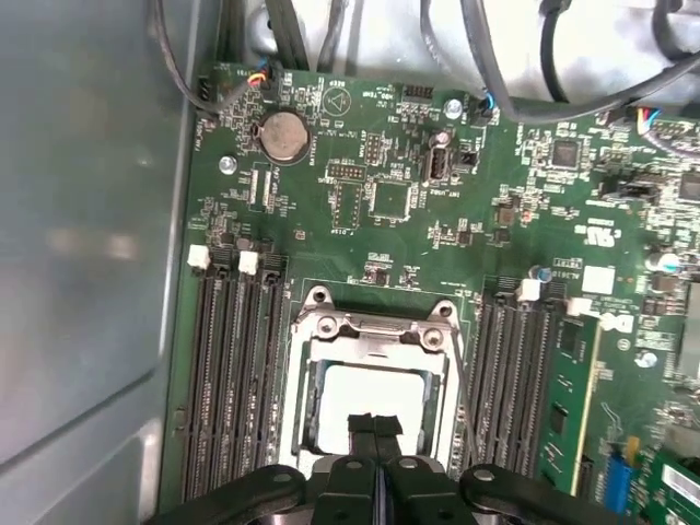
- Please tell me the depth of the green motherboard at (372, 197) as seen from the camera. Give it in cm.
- 19.3cm
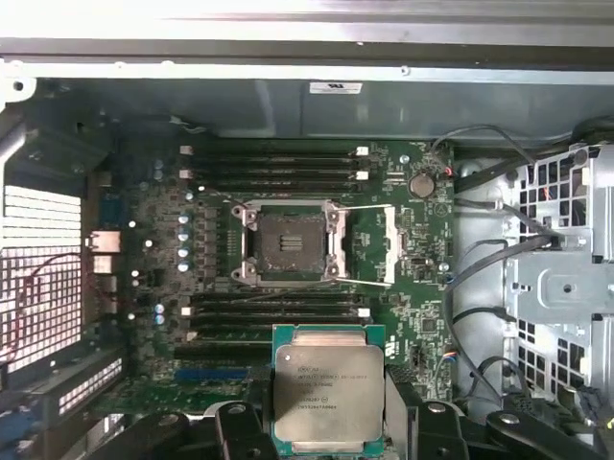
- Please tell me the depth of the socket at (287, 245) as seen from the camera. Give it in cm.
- 33.1cm
